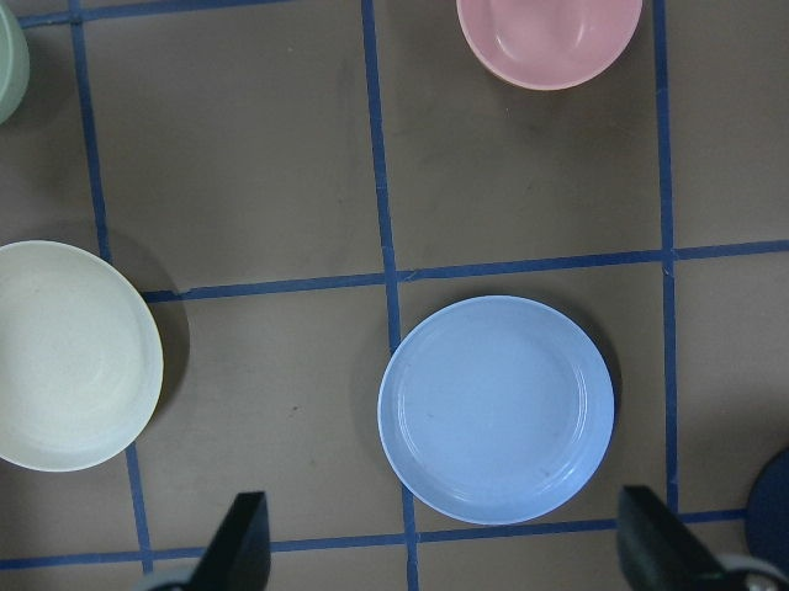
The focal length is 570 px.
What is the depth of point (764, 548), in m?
0.50
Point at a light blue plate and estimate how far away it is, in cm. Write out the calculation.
Location: (497, 397)
Opposite edges: (379, 410), (613, 410)
Apparent size = 613 − 379 = 234 px
Physical size ≈ 19.8 cm
Distance from the camera = focal length × physical size / apparent size = 570 × 19.8 / 234 = 48.2 cm
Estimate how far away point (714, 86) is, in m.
0.47
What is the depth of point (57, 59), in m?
0.47
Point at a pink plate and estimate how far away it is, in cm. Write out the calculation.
Location: (538, 43)
Opposite edges: (470, 44), (626, 44)
Apparent size = 626 − 470 = 156 px
Physical size ≈ 11.3 cm
Distance from the camera = focal length × physical size / apparent size = 570 × 11.3 / 156 = 41.3 cm
